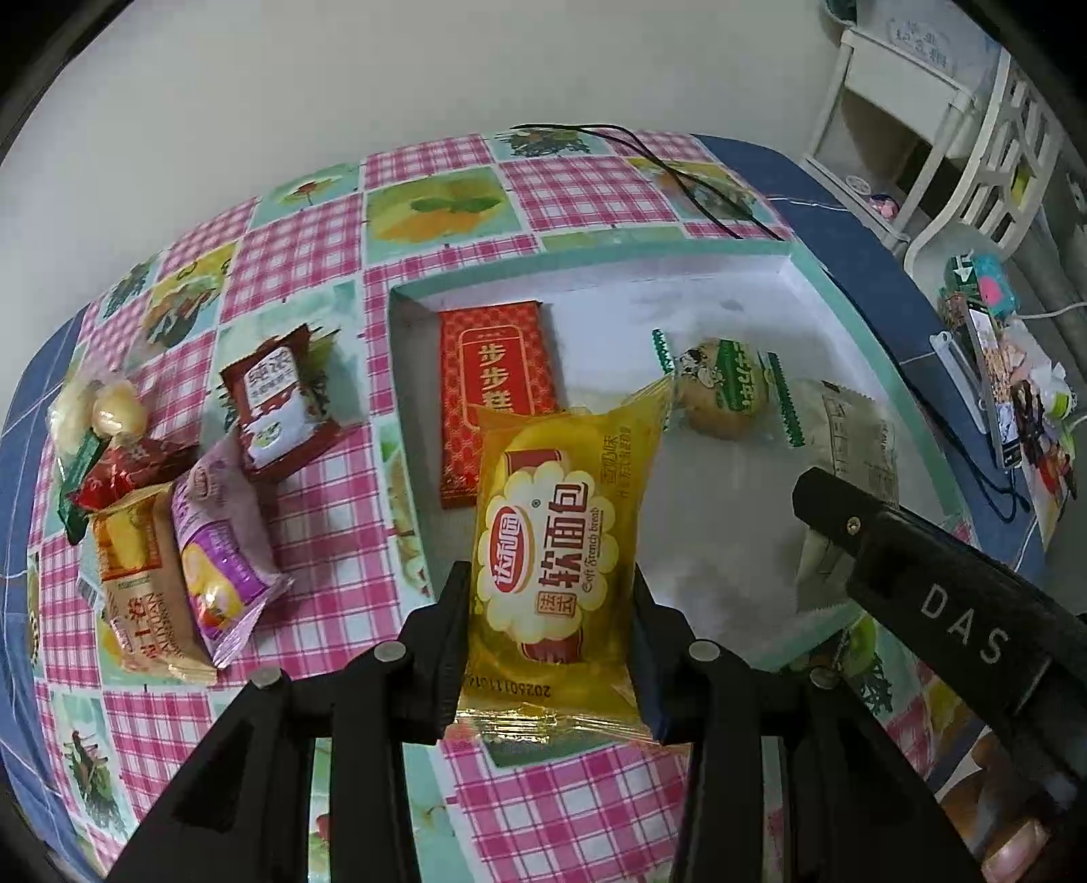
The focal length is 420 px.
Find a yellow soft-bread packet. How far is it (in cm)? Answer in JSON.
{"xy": [564, 479], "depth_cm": 9.6}
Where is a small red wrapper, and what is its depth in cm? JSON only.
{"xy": [496, 363], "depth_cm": 20.3}
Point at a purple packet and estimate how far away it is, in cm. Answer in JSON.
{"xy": [232, 574], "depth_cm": 13.3}
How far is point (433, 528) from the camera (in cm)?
17.2
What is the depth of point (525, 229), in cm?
26.8
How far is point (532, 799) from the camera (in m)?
0.133
